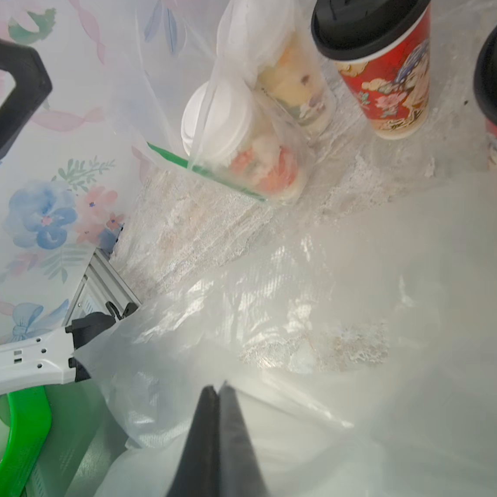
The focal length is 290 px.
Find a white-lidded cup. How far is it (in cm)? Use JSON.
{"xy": [258, 160], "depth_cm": 32.9}
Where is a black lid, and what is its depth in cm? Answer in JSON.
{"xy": [369, 7], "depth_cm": 21.3}
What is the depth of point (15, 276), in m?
0.639
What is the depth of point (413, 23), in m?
0.214
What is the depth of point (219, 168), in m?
0.309
